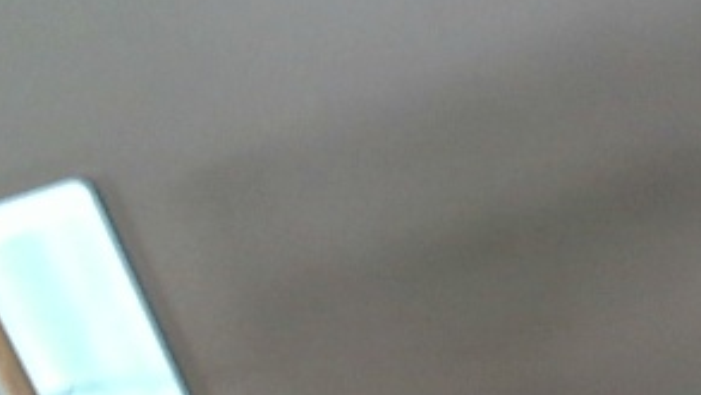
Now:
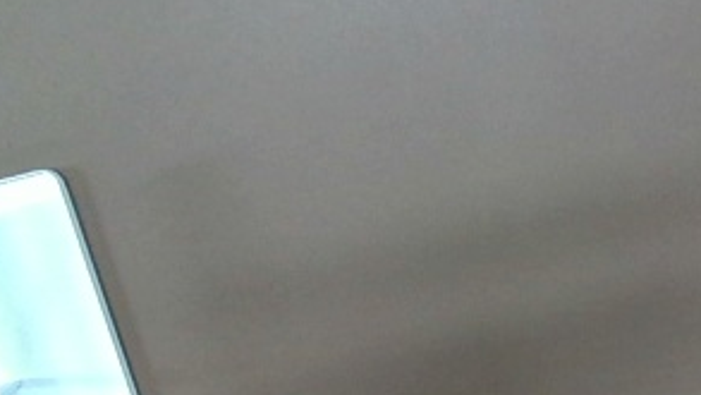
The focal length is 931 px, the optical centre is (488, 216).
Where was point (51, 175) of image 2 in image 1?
[81, 183]
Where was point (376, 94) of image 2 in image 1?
[403, 83]
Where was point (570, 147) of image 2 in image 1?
[605, 125]
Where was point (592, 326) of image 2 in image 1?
[634, 302]
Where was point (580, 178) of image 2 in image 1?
[616, 156]
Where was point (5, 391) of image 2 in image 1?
out of view
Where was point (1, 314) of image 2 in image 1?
[45, 323]
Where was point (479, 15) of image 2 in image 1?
out of view
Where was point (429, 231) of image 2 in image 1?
[465, 217]
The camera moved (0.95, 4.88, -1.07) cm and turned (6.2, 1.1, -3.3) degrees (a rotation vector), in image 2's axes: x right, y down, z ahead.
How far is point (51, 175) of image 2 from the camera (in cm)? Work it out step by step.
Match in image 1: (81, 183)
Lens distortion: small
With the camera's turn undone = (81, 183) rotated by (-6.2, -1.1, 3.3) degrees = (59, 260)
Parallax in y = 260 − 175 = 85 px
Pixels from centre = 260 − 216 = 44 px
Depth = (focal length × move down − pixels from centre × move ahead) ÷ parallax = (931 × 4.88 − 44 × (-1.07)) ÷ 85 = (4543.28 − (-47.08)) ÷ 85 = 4590.36 ÷ 85 = 54.0 cm
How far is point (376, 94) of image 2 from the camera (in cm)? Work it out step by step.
Match in image 1: (403, 83)
Lens distortion: small
With the camera's turn undone = (403, 83) rotated by (-6.2, -1.1, 3.3) degrees = (391, 179)
Parallax in y = 179 − 94 = 85 px
Pixels from centre = 179 − 216 = -37 px
Depth = (focal length × move down − pixels from centre × move ahead) ÷ parallax = (931 × 4.88 − (-37) × (-1.07)) ÷ 85 = (4543.28 − 39.59) ÷ 85 = 4503.69 ÷ 85 = 53.0 cm
